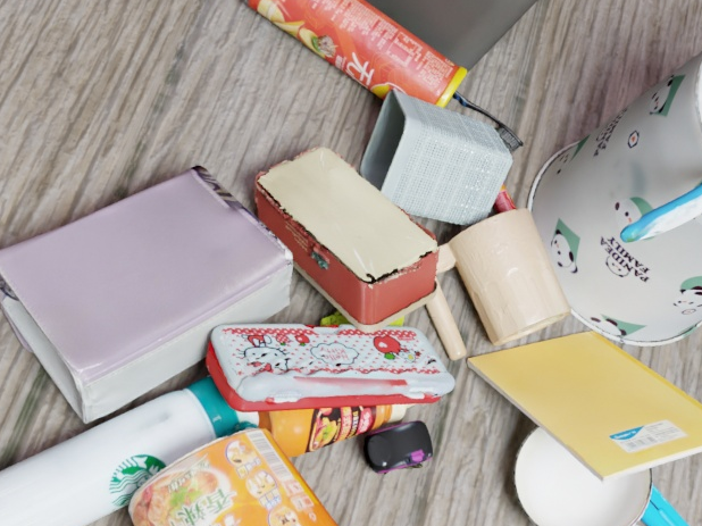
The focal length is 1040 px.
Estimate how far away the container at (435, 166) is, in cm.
95.9
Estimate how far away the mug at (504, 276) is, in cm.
95.9
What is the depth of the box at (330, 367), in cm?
83.4
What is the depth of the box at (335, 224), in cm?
88.7
